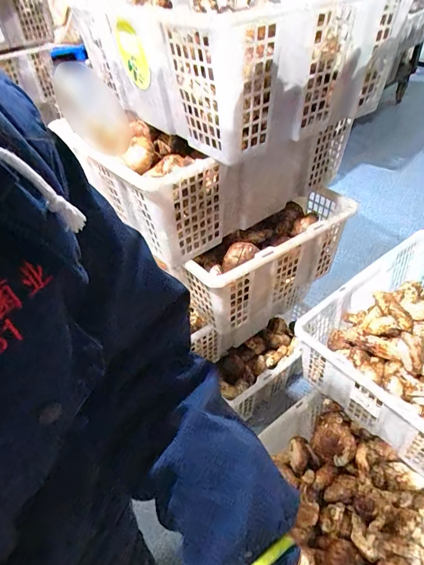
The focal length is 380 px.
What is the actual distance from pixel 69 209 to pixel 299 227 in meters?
0.565

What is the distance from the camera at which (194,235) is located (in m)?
0.601

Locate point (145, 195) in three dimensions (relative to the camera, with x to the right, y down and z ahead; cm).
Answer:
(-9.1, -12.0, 52.5)

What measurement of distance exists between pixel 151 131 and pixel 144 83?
109 millimetres

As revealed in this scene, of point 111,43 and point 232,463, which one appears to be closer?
point 232,463

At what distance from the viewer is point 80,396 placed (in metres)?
0.256

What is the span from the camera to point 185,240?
59.5 centimetres

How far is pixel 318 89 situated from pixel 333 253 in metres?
0.355

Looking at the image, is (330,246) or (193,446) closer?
(193,446)

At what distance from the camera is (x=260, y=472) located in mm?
287

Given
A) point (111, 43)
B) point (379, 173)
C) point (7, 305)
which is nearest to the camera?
point (7, 305)

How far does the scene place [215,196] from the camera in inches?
22.82

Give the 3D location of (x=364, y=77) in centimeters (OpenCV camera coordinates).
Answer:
(21.1, -28.5, 53.7)

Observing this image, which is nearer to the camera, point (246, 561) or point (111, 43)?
point (246, 561)

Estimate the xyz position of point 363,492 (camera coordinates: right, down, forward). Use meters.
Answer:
(0.269, 0.373, 0.656)

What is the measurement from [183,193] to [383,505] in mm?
613

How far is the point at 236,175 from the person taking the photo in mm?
606

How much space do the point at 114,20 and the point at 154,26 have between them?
11.8 centimetres

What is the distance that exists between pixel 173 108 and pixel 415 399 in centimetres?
61.5

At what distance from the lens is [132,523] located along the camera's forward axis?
0.430m

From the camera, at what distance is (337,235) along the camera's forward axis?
732 mm

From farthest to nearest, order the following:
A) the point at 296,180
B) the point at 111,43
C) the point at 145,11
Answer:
1. the point at 296,180
2. the point at 111,43
3. the point at 145,11

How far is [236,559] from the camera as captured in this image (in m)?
0.267
